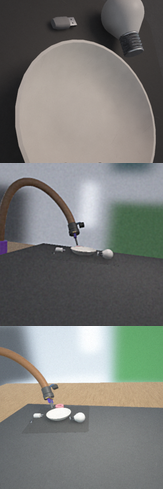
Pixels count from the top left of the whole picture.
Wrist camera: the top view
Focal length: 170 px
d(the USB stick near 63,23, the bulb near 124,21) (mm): 78
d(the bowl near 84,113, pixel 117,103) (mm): 48
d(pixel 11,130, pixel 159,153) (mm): 197
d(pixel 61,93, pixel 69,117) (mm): 26
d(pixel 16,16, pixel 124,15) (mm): 131
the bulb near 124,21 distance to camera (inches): 8.6
